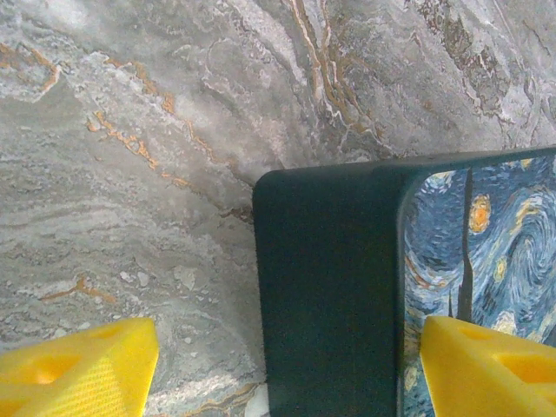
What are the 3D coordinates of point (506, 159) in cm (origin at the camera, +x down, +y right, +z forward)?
(-1.6, 7.3, 11.0)

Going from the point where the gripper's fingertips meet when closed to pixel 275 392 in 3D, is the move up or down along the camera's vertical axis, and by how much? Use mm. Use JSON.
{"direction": "down", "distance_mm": 47}

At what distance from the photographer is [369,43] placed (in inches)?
6.90

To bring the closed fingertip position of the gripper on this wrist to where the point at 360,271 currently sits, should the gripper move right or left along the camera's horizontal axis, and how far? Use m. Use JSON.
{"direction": "right", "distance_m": 0.020}

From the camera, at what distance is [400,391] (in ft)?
0.297

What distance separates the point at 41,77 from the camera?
3.93 inches

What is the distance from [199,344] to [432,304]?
0.091 m

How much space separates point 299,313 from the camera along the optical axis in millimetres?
124

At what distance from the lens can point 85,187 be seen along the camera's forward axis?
109mm

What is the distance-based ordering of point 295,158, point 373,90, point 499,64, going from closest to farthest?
1. point 295,158
2. point 373,90
3. point 499,64

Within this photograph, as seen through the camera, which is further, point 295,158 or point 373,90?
point 373,90

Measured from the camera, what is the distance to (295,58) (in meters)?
0.150

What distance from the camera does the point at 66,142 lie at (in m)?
0.105

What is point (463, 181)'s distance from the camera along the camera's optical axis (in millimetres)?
97

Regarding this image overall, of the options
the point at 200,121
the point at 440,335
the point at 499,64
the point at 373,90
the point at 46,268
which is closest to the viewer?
the point at 440,335

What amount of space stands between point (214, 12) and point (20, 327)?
0.125 metres

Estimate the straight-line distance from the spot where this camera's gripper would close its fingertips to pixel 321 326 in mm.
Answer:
23

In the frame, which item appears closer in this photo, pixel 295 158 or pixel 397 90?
pixel 295 158

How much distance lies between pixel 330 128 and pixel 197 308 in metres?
0.102

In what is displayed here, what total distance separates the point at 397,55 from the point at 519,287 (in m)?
0.132

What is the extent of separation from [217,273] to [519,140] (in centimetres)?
28.5

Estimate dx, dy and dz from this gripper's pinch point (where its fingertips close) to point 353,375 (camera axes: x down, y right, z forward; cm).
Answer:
(1.5, 2.0, 0.9)

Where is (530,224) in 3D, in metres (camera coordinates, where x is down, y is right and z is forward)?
(0.006, 0.093, 0.127)

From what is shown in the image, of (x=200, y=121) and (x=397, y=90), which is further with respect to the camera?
(x=397, y=90)

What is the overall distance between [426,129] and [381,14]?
0.072m

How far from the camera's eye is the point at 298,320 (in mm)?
125

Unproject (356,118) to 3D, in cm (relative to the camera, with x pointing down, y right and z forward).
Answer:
(-4.7, 3.8, 17.5)
